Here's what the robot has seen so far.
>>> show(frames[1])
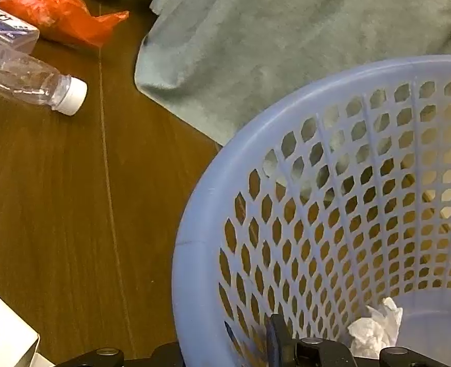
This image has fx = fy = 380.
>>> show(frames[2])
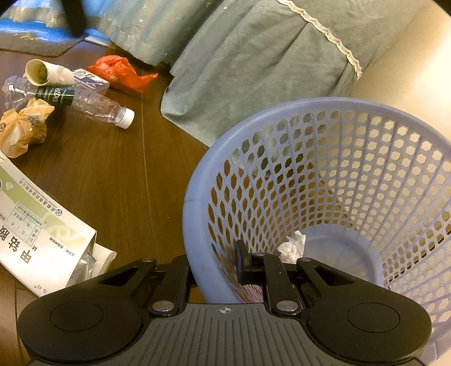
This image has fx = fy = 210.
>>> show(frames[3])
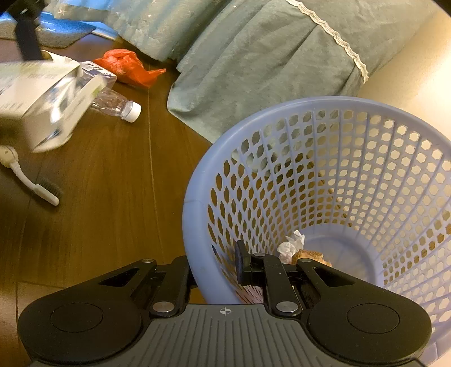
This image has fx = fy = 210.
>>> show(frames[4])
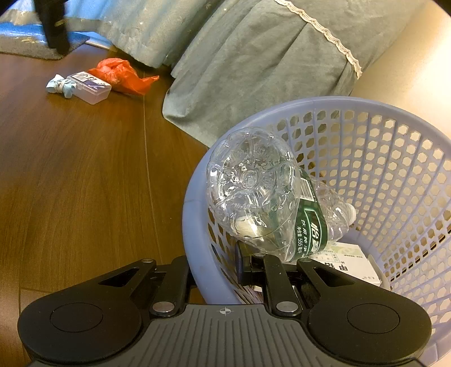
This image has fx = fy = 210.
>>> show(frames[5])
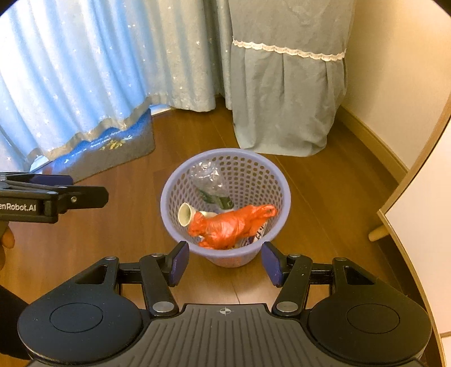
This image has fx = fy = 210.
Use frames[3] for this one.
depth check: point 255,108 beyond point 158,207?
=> yes
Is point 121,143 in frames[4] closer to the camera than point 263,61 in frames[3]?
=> yes
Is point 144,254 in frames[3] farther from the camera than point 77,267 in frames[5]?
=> no
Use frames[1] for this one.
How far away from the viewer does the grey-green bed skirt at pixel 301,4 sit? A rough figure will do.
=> around 40 cm
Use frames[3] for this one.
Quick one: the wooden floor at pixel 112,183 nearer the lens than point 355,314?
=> no
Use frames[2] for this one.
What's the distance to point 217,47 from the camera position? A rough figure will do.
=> around 39 cm
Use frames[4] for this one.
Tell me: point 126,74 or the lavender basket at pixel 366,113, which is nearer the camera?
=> the lavender basket at pixel 366,113
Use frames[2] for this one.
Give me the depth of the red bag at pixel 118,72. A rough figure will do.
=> around 35 cm
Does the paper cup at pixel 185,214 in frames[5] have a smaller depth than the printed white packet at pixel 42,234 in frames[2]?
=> no
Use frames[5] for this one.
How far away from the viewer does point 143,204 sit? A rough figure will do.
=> around 65 cm
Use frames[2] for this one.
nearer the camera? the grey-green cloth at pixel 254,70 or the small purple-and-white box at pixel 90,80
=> the small purple-and-white box
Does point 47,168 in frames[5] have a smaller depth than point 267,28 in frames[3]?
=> no
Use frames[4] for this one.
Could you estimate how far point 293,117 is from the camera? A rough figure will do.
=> around 16 cm
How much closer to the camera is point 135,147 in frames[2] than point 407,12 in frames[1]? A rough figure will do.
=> 6 cm
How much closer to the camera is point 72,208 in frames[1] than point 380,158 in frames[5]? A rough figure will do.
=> 37 cm
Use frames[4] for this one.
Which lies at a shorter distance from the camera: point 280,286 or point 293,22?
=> point 280,286
